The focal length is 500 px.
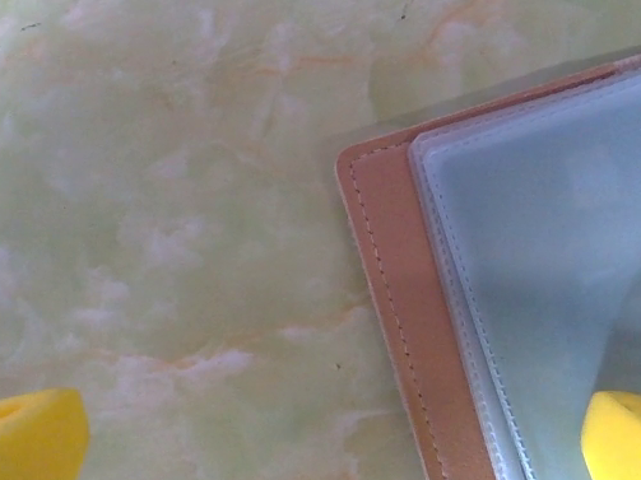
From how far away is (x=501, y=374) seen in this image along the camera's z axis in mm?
101

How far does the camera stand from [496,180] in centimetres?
9.9

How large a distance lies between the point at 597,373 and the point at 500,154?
4.6 centimetres

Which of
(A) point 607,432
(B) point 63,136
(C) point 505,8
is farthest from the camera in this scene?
(B) point 63,136

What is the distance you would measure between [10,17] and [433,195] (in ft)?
0.397

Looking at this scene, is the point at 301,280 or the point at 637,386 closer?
the point at 637,386

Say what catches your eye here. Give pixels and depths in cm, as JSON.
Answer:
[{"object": "bare marble-like table", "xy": [149, 178], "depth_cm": 12.3}, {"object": "card holder", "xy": [385, 280], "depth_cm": 11.1}]

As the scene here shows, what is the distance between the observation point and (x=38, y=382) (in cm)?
12.7

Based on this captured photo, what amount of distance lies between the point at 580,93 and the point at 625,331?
0.155 ft

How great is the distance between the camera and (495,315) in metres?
0.100

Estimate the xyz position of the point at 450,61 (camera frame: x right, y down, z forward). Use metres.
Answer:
(0.029, -0.040, 0.110)

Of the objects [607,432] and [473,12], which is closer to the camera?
[607,432]

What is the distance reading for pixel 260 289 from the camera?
0.117 m

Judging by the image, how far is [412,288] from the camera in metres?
0.108

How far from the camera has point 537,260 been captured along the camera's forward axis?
0.318ft

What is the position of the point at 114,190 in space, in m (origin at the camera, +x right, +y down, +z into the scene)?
(-0.051, -0.012, 0.125)

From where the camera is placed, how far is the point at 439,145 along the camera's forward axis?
103 millimetres

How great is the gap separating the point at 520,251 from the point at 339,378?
0.156 feet
